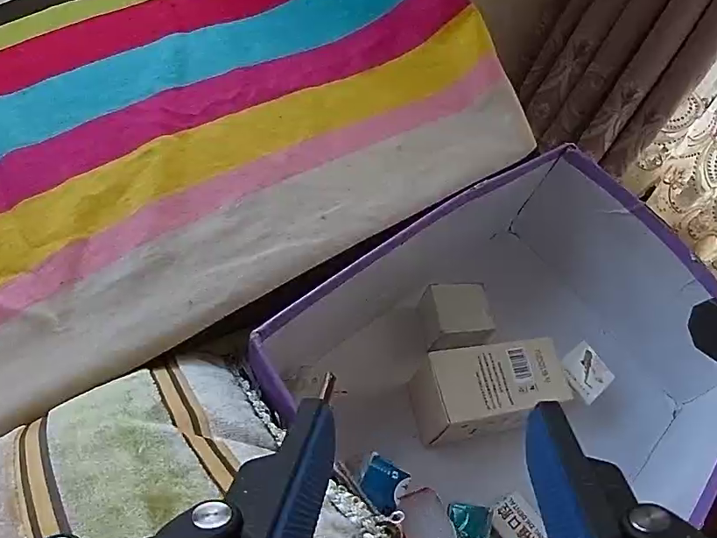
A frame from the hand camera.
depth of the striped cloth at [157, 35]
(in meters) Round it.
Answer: Roughly 0.35 meters from the viewpoint.
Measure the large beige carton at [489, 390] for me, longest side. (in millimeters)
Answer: 106 millimeters.
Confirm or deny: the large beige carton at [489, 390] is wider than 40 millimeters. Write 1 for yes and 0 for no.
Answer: 1
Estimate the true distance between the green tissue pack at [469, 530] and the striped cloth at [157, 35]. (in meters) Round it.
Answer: Close to 0.41 meters.
